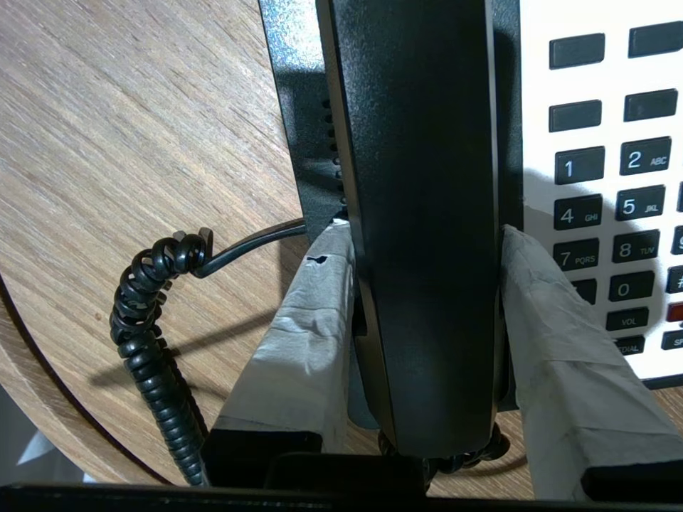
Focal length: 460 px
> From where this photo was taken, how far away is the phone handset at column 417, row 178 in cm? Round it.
12 centimeters
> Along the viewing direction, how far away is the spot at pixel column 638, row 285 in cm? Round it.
14 centimeters
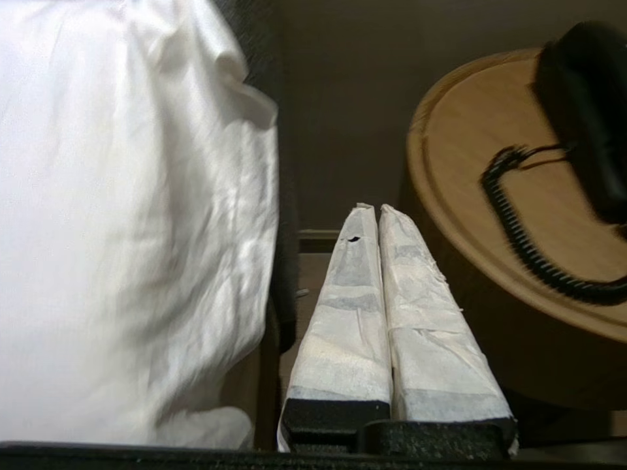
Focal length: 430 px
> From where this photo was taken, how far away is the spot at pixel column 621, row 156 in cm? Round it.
35 centimeters
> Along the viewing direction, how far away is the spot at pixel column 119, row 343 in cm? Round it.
25 centimeters
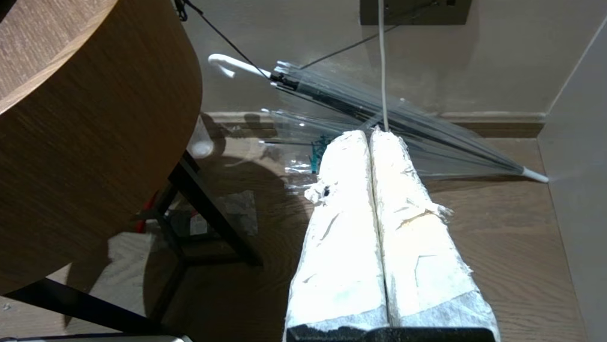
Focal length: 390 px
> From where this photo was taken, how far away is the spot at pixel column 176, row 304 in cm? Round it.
78 centimeters
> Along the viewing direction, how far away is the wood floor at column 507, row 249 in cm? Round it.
71 centimeters
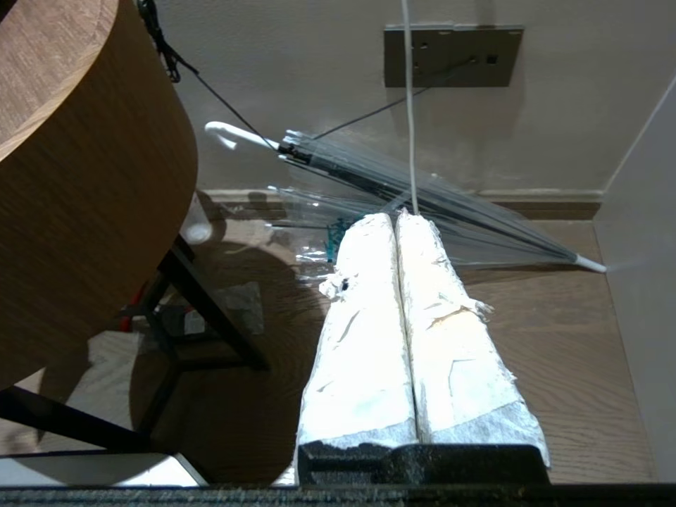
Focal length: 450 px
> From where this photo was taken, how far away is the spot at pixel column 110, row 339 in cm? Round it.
84 centimeters
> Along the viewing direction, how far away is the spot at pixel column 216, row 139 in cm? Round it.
77 centimeters
